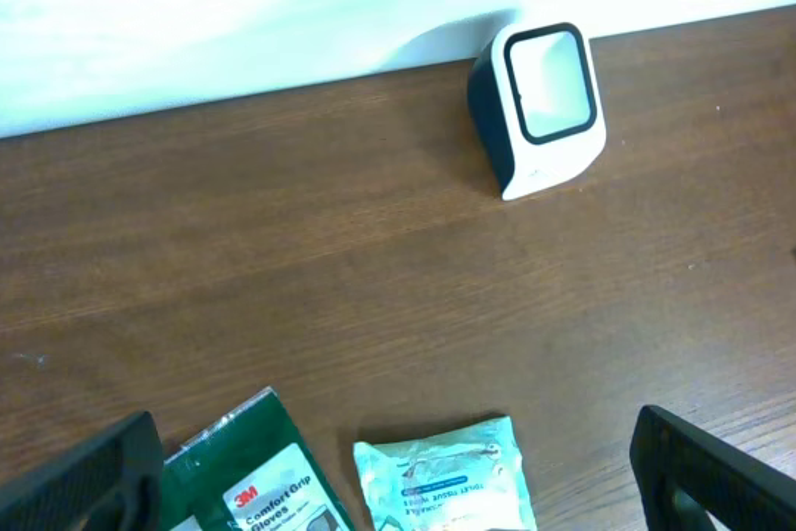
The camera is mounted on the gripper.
In the pointing direction, the distance still to close between the jaws and the packet @ 442,481 is 16.7 centimetres.
For pointing at the packet @ 442,481, the required shift in the wrist image is down.
Compared with the jaws, the packet @ 442,481 is off to the right.
